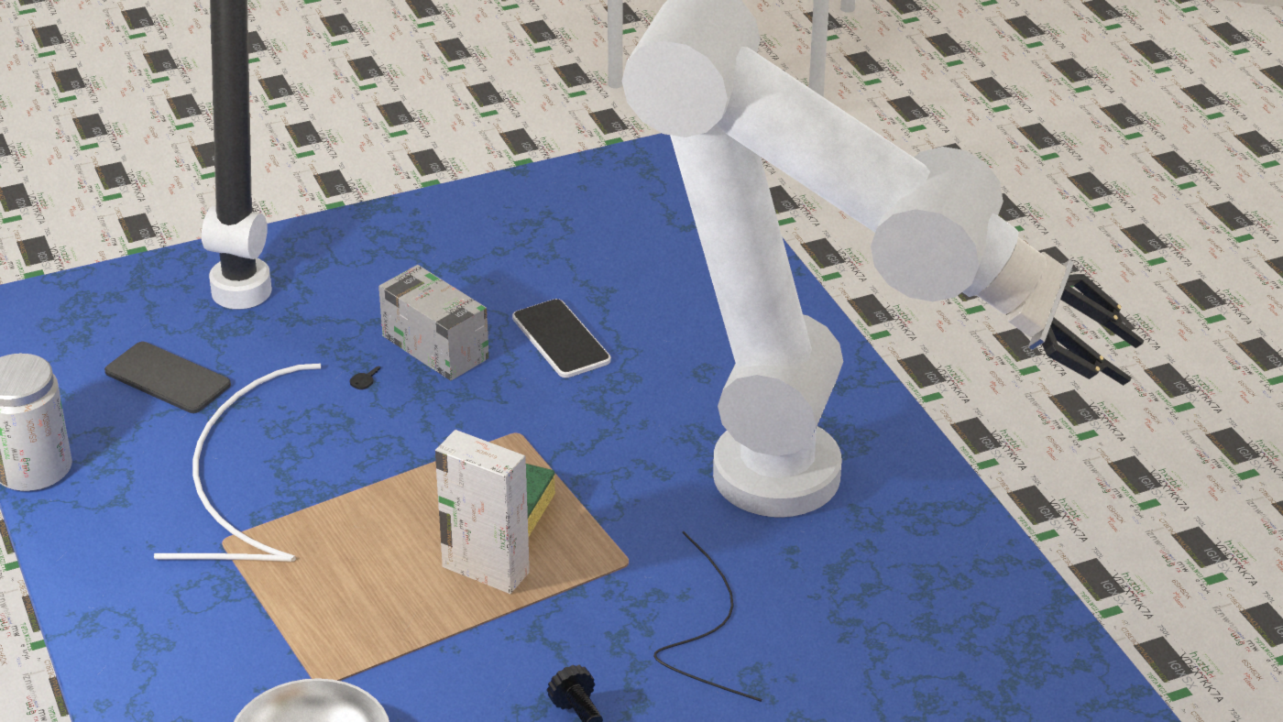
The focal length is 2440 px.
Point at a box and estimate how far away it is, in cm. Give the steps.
Location: (433, 322)
Edges: (380, 286), (488, 357)
Size in pixels = √((488 - 380)² + (357 - 286)²) = 129 px
True size ≈ 15.5 cm
Depth = focal length · true size / size in pixels = 2440 · 15.5 / 129 = 293.2 cm
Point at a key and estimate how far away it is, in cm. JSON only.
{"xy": [363, 379], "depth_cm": 288.5}
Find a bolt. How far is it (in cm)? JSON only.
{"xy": [575, 692], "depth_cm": 244.1}
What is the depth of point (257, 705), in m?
2.427
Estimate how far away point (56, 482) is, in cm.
273.9
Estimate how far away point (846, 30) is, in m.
4.736
